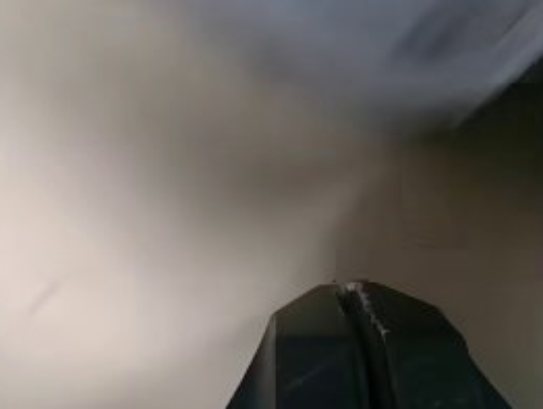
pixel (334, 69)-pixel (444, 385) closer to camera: pixel (444, 385)
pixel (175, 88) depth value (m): 0.10
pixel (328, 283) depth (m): 0.10
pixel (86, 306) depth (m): 0.10
